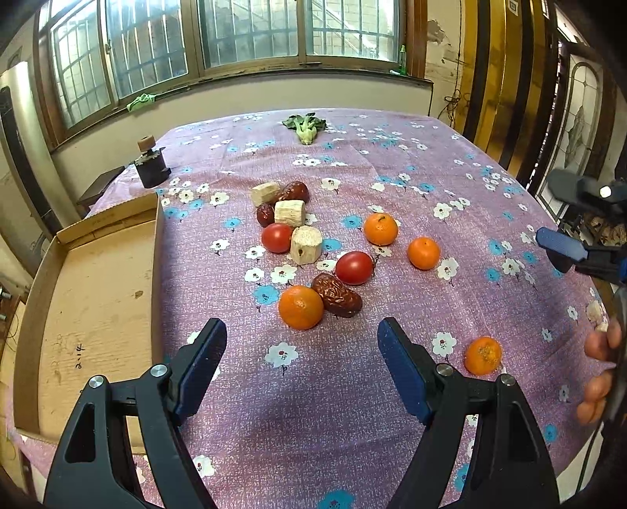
Q: For this image, determine the depth of the spot at pixel (453, 192). Give it in centimeters. Round it.
A: Approx. 32cm.
Q: Next, the distance between the spot at pixel (301, 266) and the spot at pixel (453, 192). Give it in centimeters. Round it.
A: Approx. 28cm.
Q: Which one's nearer, the spot at pixel (332, 377) or the spot at pixel (301, 266)?
A: The spot at pixel (332, 377).
Q: At what distance from the camera does the spot at pixel (270, 411) appear? Give it in centimeters. Round it.
A: Approx. 14cm.
Q: Which lies at the greater depth: the spot at pixel (387, 383) or the spot at pixel (387, 281)?
A: The spot at pixel (387, 281).
Q: i need the depth for the spot at pixel (337, 430)
Give it in centimeters. Round it.
A: Approx. 13cm.
Q: Judging from the image, how far is the spot at pixel (387, 383) from the spot at pixel (387, 281)? Give it in centimeters. Round it.
A: Approx. 10cm.
